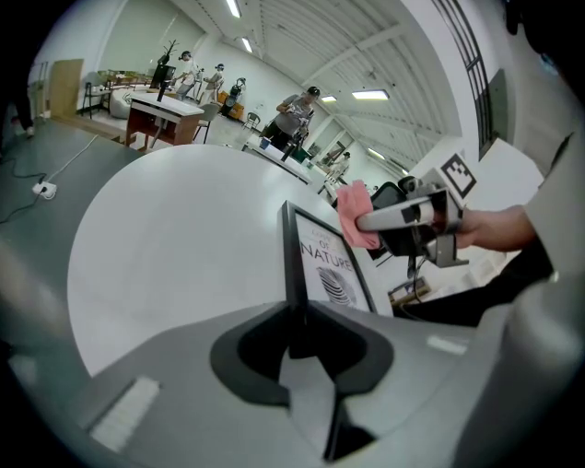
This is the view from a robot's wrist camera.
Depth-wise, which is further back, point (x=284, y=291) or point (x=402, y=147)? point (x=402, y=147)
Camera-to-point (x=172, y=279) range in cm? 7.9
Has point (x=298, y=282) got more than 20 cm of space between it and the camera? nope
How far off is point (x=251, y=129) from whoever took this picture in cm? 438.0
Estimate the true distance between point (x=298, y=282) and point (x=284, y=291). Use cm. 1.7
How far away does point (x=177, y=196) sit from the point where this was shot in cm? 11.9
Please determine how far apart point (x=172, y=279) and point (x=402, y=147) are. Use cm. 534.8
